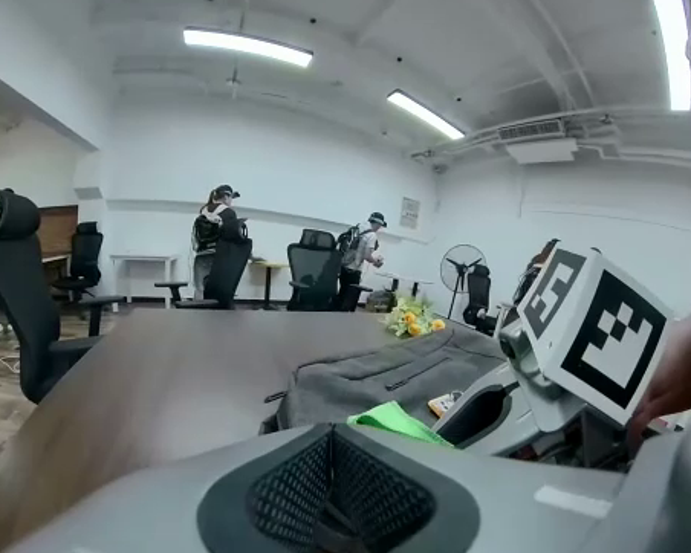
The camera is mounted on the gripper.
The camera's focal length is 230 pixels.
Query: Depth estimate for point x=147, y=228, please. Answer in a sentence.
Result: I'd estimate 2.51 metres.
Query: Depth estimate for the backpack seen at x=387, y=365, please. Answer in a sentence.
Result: I'd estimate 0.35 metres.
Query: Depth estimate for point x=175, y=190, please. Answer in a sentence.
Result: I'd estimate 2.61 metres.
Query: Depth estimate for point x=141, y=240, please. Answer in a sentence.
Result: I'd estimate 2.48 metres.
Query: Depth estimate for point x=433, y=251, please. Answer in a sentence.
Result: I'd estimate 4.63 metres.
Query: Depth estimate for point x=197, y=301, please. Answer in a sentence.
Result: I'd estimate 1.13 metres.
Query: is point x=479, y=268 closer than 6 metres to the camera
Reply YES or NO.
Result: YES
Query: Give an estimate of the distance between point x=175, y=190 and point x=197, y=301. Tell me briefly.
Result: Best guess: 2.47 metres.
